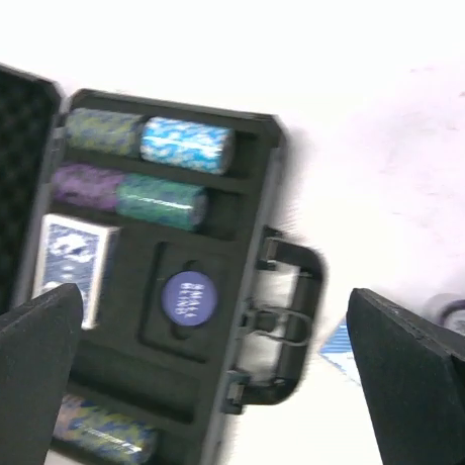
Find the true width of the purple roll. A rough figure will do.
36 millimetres
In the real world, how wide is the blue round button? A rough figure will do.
50 millimetres
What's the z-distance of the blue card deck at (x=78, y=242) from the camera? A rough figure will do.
390 millimetres
